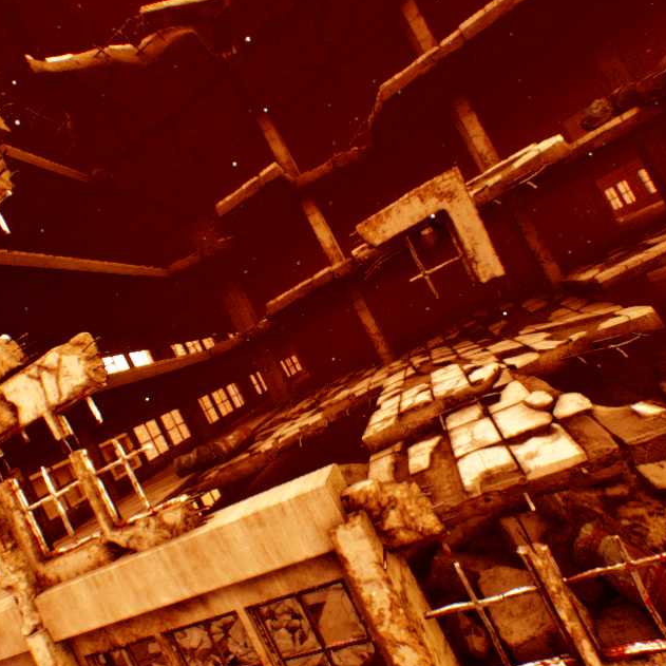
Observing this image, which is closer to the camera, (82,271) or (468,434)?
(468,434)

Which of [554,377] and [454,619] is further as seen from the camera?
[554,377]

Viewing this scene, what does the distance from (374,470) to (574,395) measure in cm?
247

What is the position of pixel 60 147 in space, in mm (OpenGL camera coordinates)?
(-9465, 6451, -11708)

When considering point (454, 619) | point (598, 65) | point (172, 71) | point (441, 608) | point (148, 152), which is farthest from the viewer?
point (598, 65)

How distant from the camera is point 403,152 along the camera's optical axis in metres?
10.9

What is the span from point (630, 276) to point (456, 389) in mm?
5263

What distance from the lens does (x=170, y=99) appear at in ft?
28.1

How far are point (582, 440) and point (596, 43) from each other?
1334 cm

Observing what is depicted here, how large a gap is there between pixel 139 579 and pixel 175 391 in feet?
39.4

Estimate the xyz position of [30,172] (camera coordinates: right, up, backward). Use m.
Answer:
(-7.68, 4.06, -8.53)

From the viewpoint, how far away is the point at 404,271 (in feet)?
49.8

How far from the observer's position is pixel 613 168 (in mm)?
14873

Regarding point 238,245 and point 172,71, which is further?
point 238,245

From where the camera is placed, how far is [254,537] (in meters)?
3.73

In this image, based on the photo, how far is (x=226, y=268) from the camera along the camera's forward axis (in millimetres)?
12763

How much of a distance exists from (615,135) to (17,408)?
11.5m

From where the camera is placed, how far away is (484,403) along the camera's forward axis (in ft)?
14.8

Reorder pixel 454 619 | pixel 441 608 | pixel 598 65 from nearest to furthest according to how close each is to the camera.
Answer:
1. pixel 441 608
2. pixel 454 619
3. pixel 598 65

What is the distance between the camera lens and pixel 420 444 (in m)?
4.33

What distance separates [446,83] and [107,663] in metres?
13.1

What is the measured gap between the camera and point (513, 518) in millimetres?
5193

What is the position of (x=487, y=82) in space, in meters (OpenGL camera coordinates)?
(4.25, 6.90, -9.31)
